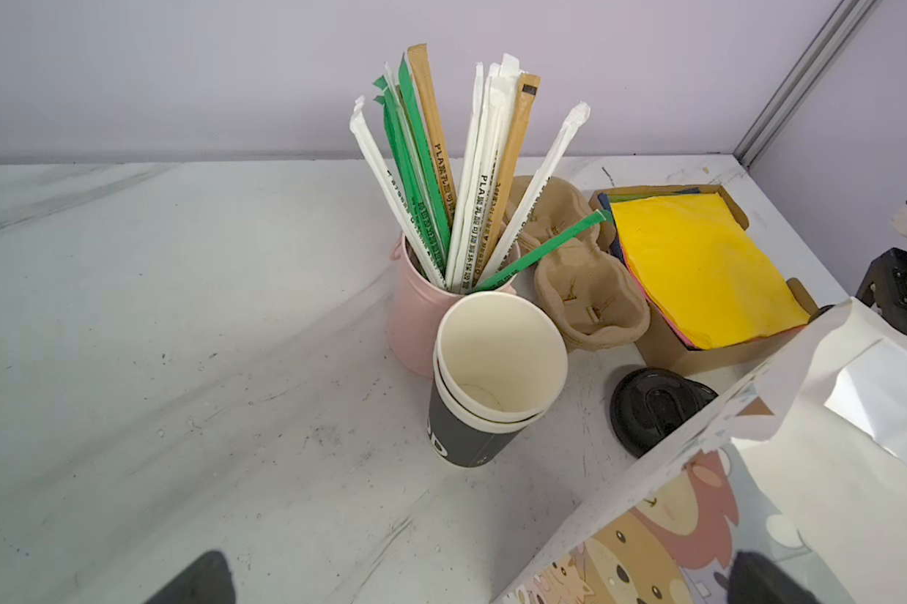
Would the test x < width / 2 evaluate to true for the black lid seen at [659, 400]?
[A] no [B] yes
A
If the gripper's shell got scuffed by the black lid seen at [659, 400], which side, left or right in the camera's view, would the scuff most likely be on?
[A] left [B] right
B
